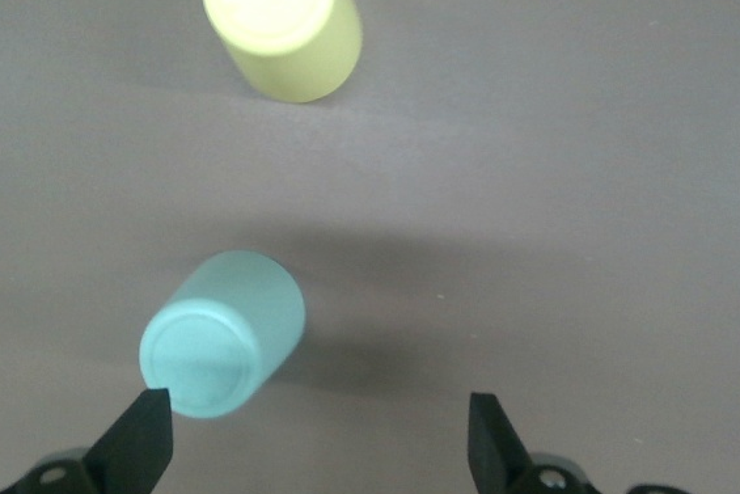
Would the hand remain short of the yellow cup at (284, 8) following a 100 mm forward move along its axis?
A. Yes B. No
B. No
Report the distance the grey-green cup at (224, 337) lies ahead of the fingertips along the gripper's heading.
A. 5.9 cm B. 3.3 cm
A. 5.9 cm
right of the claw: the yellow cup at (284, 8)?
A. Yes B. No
B. No
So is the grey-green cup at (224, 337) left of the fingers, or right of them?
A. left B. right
A. left
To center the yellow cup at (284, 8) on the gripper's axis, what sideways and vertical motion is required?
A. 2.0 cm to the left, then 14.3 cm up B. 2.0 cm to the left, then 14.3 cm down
A. 2.0 cm to the left, then 14.3 cm up
